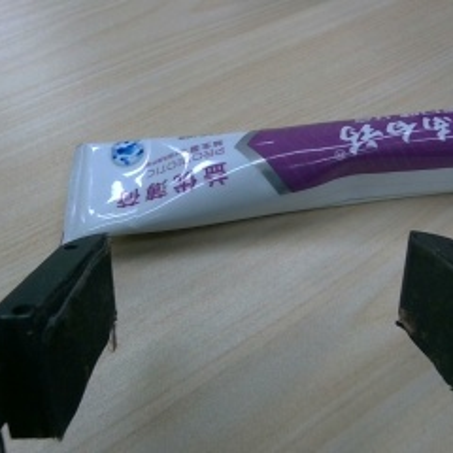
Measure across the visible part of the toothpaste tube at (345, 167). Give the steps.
Real size ≈ 2.9 cm
Endpoints: (340, 121), (349, 203)
Size in pixels = sqrt((349 - 340)^2 + (203 - 121)^2) = 82 px
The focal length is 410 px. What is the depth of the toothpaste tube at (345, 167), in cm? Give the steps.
Distance from the camera = focal length * real size / size in pixels = 410 * 2.9 / 82 = 14.5 cm
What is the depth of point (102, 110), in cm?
18.1
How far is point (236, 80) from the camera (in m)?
0.191
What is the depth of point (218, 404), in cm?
11.9
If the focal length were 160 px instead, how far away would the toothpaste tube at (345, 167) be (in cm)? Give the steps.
Distance from the camera = focal length * real size / size in pixels = 160 * 2.9 / 82 = 5.7 cm
